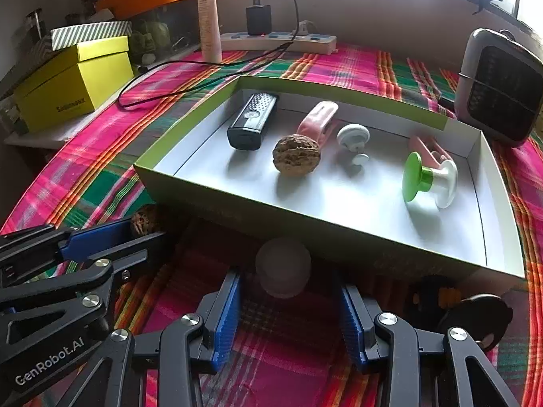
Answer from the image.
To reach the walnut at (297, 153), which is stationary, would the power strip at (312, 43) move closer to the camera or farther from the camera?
Closer
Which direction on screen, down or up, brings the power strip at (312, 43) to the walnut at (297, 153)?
Down
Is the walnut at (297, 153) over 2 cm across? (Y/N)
Y
